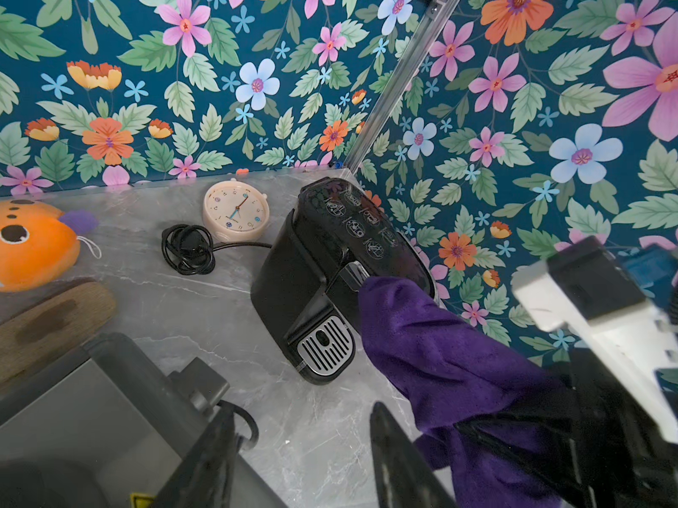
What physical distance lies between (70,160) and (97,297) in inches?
9.49

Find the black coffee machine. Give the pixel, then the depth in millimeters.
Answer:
[324, 247], 321 millimeters

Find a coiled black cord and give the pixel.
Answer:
(187, 250)

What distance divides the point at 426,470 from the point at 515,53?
676 millimetres

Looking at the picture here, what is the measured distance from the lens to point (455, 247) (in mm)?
715

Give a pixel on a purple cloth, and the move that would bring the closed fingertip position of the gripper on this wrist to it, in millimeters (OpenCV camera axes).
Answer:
(443,352), offset (84, 15, 118)

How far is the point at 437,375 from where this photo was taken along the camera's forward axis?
8.37 inches

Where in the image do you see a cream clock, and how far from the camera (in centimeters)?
(237,211), 52.8 centimeters

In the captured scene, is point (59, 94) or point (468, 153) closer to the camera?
point (59, 94)

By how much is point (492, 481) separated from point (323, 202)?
0.869 feet

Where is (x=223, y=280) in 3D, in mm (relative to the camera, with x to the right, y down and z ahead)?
(-202, 42, 476)

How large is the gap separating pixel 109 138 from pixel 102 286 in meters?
0.24

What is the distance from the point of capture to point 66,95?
0.36 metres

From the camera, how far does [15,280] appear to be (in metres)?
0.28

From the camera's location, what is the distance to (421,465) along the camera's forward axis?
0.07 meters

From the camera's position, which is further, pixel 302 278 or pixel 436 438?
pixel 302 278

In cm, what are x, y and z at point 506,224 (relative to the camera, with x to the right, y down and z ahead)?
(33.9, -5.8, 62.6)

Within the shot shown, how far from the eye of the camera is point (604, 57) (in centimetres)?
47.3

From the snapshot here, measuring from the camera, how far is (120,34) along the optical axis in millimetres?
346

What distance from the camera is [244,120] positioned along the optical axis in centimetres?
55.2

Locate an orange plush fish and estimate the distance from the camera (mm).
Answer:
[2, 247], 273 mm
